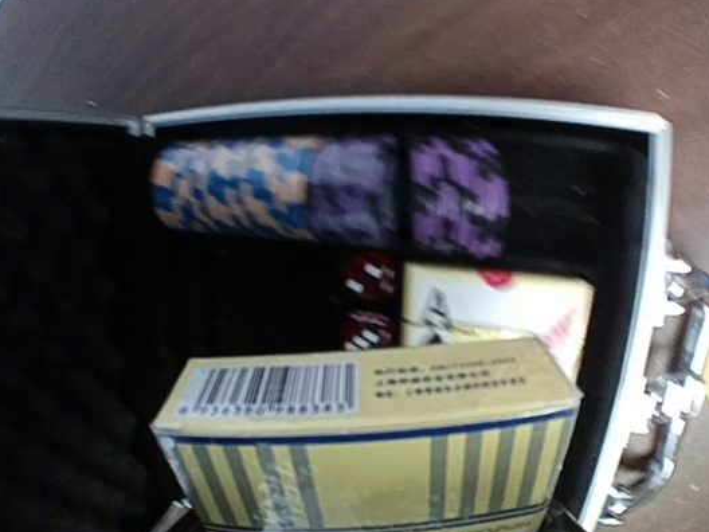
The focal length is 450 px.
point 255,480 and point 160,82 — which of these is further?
point 160,82

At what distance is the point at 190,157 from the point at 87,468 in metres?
0.14

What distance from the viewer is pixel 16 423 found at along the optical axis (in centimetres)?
13.0

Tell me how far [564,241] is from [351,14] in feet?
0.42

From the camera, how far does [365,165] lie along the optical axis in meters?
0.14

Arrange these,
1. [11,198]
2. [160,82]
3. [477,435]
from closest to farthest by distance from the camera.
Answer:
[477,435]
[11,198]
[160,82]

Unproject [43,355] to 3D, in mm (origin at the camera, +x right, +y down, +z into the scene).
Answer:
(-123, 34, 147)

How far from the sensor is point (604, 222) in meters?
0.13

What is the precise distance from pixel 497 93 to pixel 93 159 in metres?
0.17

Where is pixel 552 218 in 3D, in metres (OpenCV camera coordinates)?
(0.066, -0.016, 0.142)

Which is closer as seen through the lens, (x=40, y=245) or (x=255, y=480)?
(x=255, y=480)

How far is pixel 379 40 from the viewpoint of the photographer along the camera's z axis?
17.4cm

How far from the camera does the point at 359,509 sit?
0.06m

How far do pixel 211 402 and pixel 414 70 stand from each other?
0.15 m

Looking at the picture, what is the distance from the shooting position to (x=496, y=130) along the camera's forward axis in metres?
0.14

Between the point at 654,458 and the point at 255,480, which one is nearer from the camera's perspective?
the point at 255,480

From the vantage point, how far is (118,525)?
0.18m

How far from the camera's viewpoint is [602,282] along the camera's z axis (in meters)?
0.14

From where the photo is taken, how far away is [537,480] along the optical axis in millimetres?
64

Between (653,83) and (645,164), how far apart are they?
0.158 feet

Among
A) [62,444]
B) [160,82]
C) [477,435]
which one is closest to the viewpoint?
[477,435]

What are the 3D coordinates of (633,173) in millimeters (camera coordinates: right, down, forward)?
(89, -31, 125)

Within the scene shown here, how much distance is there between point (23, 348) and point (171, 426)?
0.405ft
